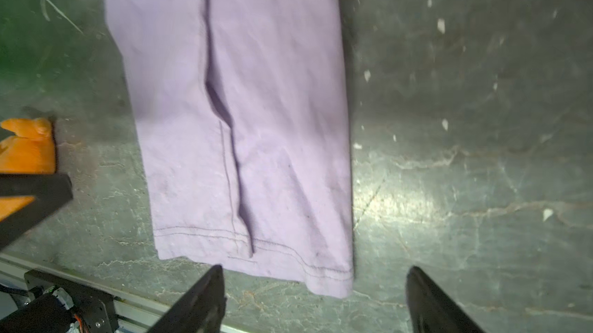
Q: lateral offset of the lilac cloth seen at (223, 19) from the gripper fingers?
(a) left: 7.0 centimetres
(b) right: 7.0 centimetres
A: (a)
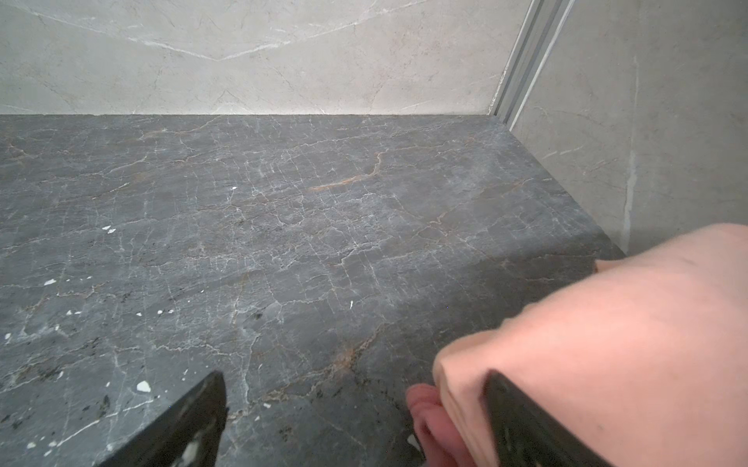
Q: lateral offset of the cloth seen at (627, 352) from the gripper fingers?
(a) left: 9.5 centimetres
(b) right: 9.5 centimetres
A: (b)
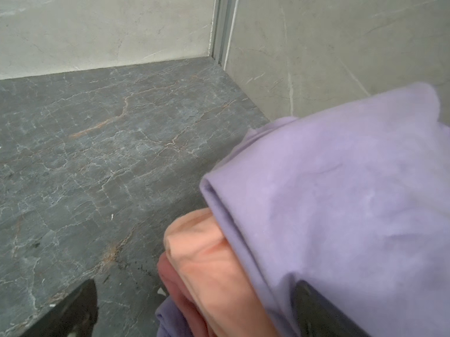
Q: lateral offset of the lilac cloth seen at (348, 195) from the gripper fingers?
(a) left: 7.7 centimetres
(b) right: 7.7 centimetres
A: (b)
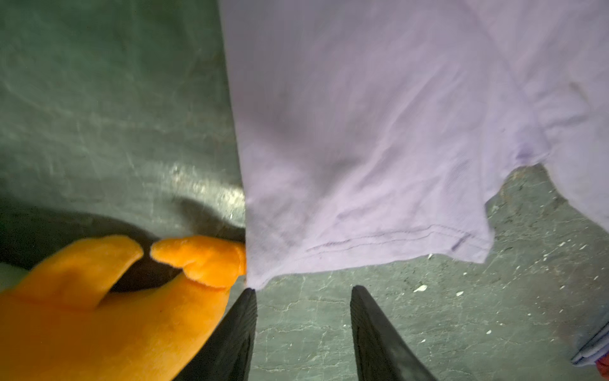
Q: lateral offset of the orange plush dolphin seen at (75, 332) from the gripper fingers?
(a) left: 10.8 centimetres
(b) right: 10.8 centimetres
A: (a)
